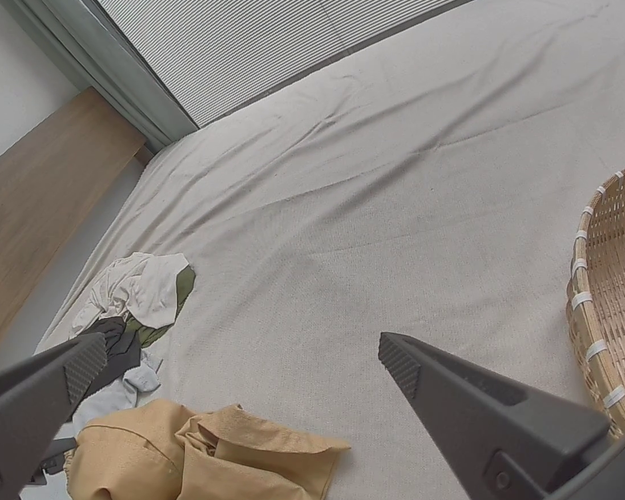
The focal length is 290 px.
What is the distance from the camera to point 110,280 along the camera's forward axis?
1.859 feet

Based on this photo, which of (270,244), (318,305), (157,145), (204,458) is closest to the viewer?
(204,458)

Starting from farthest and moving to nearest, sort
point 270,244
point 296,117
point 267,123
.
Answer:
point 267,123 > point 296,117 > point 270,244

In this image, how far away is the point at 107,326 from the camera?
498 mm

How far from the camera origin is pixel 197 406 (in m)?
0.375

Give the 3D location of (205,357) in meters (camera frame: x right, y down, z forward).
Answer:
(-0.153, 0.166, 0.424)

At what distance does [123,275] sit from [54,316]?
552mm

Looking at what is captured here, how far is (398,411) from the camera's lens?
11.06 inches

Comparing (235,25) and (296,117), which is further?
(235,25)

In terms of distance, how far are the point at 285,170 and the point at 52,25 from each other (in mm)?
1238

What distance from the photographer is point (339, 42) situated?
97.6 centimetres

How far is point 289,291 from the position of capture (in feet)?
1.418

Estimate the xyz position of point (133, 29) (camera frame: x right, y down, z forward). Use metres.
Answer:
(-0.745, -0.947, 0.891)

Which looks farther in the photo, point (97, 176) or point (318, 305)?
point (97, 176)

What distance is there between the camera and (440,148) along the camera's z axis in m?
0.450

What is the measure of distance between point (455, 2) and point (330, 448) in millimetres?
1326

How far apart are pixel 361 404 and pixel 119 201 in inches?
50.35

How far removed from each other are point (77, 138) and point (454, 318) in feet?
4.421

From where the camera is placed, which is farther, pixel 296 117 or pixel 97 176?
pixel 97 176

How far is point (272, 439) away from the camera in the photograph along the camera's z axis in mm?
253

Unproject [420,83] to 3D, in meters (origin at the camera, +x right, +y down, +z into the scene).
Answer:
(0.254, -0.350, 0.584)

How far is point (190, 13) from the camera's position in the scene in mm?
866

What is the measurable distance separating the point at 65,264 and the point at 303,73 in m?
1.212
